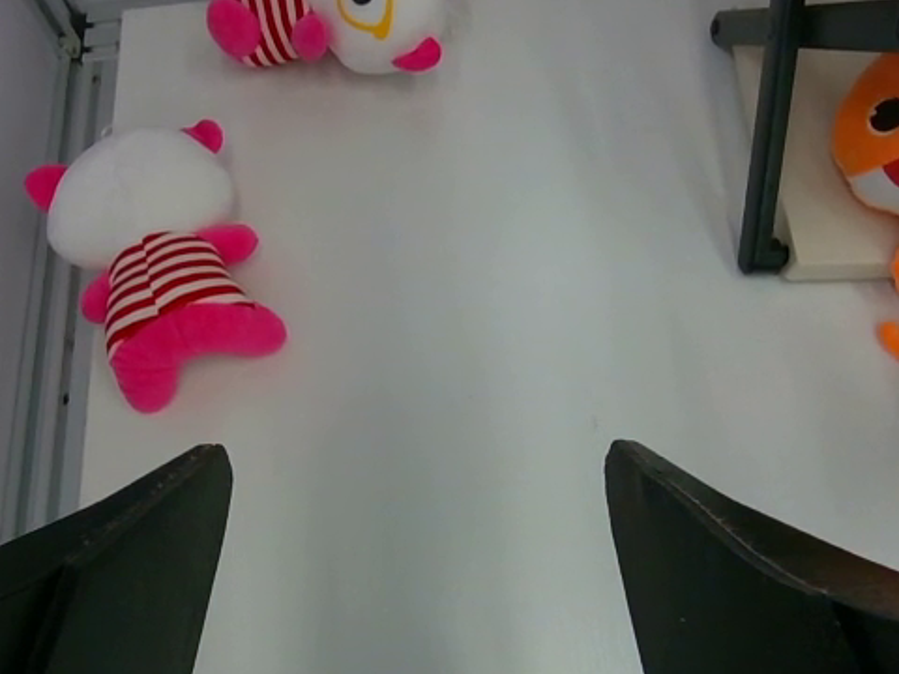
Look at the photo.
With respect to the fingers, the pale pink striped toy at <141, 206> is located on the left.
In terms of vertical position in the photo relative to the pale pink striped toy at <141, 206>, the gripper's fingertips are further down.
